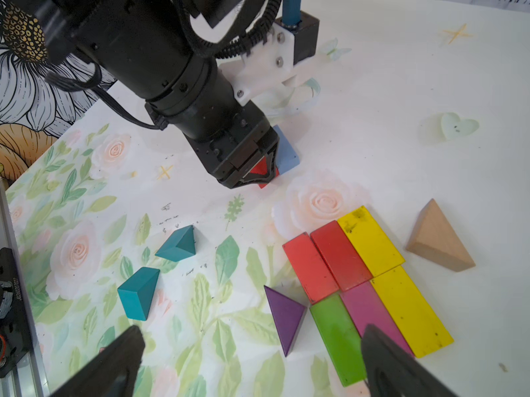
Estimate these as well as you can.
> to reach the tan triangle at pixel (438, 238) do the jaws go right?
(1) No
(2) Yes
(2)
> to reach the purple triangle at pixel (285, 316) do the jaws go right?
(1) Yes
(2) No
(1)
> to reach the magenta at pixel (369, 309) do the jaws go right?
(1) Yes
(2) No
(1)
> Camera-to-tan triangle at pixel (438, 238) range?
(1) 18.2 cm
(2) 4.0 cm
(3) 8.5 cm
(4) 1.9 cm
(1)
> Estimate how far from the lens the purple triangle at pixel (285, 316) is.
(1) 4.3 cm
(2) 9.1 cm
(3) 19.5 cm
(4) 2.0 cm
(3)
> How far ahead of the fingertips is the magenta at pixel (369, 309), measured along the gripper's pointing direction?
(1) 14.4 cm
(2) 7.2 cm
(2)
